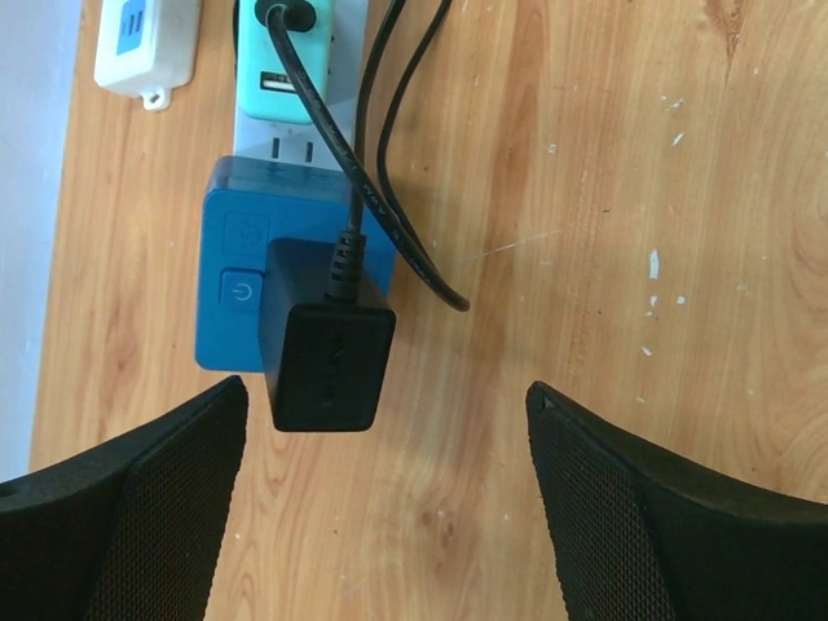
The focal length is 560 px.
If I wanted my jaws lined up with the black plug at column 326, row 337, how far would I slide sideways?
1.3 centimetres to the left
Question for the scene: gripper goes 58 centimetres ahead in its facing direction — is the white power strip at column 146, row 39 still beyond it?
no
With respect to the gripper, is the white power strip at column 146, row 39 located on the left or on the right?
left
